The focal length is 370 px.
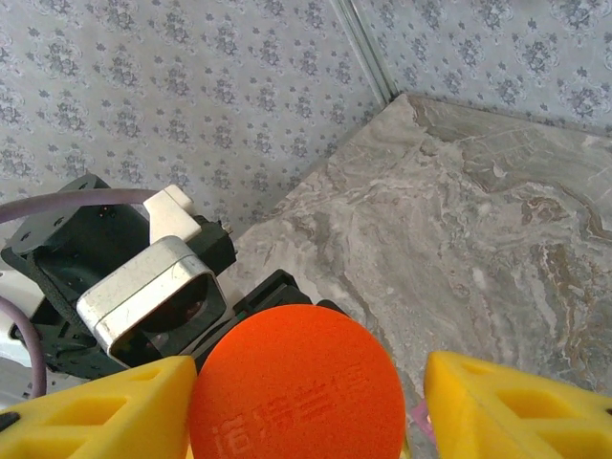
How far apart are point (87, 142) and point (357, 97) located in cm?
55.6

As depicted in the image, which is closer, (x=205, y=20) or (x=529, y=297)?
(x=529, y=297)

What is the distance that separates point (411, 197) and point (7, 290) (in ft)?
1.693

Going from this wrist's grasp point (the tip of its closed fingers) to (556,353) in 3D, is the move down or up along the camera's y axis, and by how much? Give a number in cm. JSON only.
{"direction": "down", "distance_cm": 8.6}

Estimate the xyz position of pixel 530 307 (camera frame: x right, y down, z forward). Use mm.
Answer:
(242, 84, 401)

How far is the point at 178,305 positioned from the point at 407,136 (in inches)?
25.76

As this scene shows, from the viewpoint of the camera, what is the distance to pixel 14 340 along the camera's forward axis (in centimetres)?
24.9

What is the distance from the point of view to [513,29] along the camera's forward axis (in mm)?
500

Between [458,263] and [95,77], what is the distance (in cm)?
63.2

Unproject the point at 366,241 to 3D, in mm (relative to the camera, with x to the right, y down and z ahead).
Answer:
(93, 18, 589)

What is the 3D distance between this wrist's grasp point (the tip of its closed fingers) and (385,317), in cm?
41.3

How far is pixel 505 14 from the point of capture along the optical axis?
495mm

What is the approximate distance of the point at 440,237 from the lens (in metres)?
0.520

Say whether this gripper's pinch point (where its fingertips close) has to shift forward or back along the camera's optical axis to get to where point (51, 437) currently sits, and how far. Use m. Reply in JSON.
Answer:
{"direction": "back", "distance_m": 0.035}

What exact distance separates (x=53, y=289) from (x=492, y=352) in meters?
0.397

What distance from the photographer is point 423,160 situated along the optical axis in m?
0.641

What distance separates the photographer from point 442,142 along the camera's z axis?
25.24 inches

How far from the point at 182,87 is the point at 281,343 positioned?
687mm

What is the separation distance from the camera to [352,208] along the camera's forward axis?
655mm

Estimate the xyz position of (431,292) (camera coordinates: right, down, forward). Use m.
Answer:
(0.158, 0.079, 0.474)

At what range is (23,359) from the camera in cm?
25.5

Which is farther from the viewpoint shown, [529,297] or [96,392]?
[529,297]

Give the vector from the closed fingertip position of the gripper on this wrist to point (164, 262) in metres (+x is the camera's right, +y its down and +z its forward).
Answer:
(-0.050, -0.024, 0.035)

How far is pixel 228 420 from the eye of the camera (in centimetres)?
8.3

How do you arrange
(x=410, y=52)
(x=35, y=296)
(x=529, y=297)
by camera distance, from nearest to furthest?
(x=35, y=296) < (x=529, y=297) < (x=410, y=52)

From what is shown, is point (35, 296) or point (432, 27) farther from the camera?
point (432, 27)

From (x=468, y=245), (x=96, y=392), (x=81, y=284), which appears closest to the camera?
(x=96, y=392)
